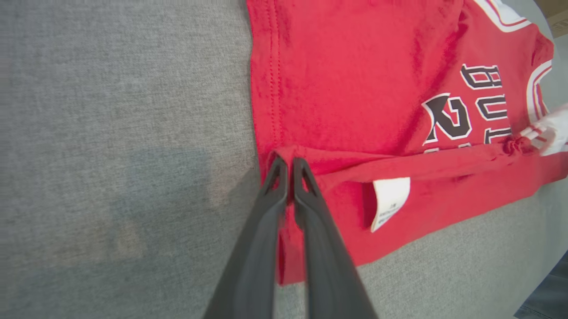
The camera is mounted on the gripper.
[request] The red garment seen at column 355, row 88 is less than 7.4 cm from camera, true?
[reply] No
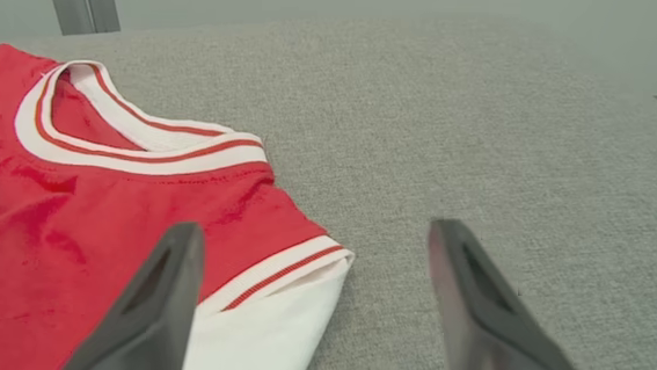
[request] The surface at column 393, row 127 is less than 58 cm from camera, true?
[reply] Yes
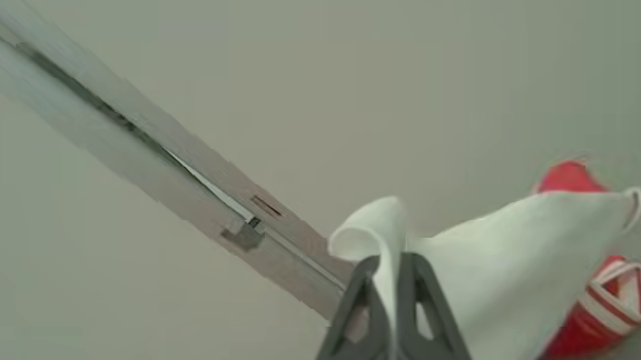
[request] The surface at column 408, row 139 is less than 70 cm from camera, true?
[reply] Yes
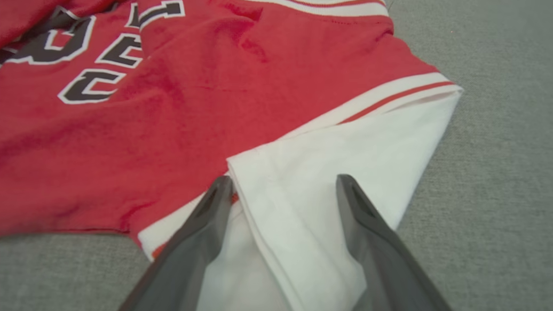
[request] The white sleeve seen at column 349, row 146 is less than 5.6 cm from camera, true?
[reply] No
